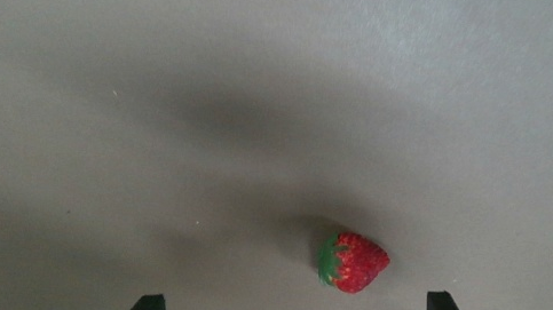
How far from the tips of my gripper is the small red strawberry, in inches? Answer: 2.7
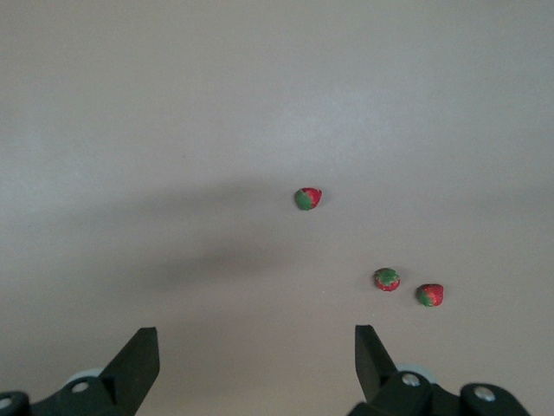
How far from the tips of my gripper is the small red strawberry at 429,295, in inches? Answer: 15.7
